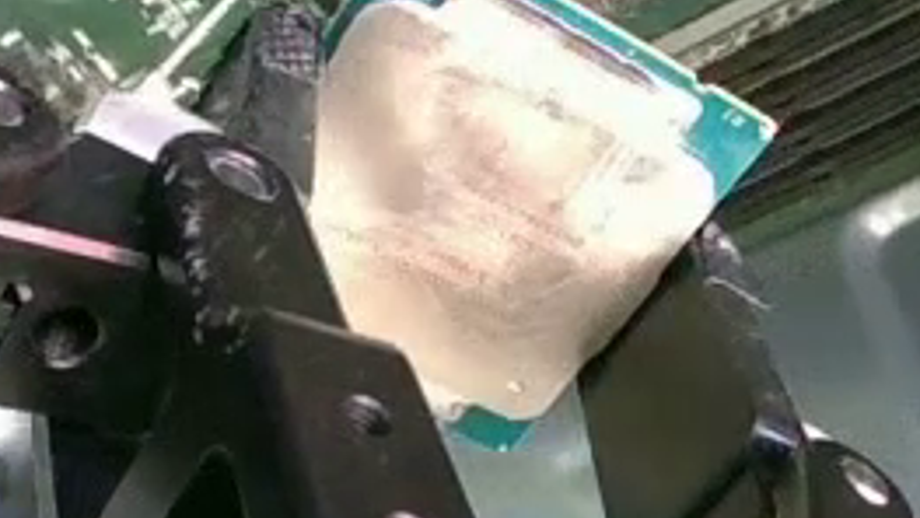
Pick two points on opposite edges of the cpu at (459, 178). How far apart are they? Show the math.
Real size ≈ 4.1 cm
Edges: (320, 94), (646, 292)
Size in the image = sqrt((646 - 320)^2 + (292 - 94)^2) = 381 px
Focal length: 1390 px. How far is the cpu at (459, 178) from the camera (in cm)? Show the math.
Distance = focal length * real size / size in the image = 1390 * 4.1 / 381 = 15.0 cm
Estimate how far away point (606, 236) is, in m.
0.145
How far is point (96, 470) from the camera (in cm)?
10.9
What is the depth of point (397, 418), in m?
0.088
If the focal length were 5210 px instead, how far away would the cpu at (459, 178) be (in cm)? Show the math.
Distance = focal length * real size / size in the image = 5210 * 4.1 / 381 = 56.1 cm
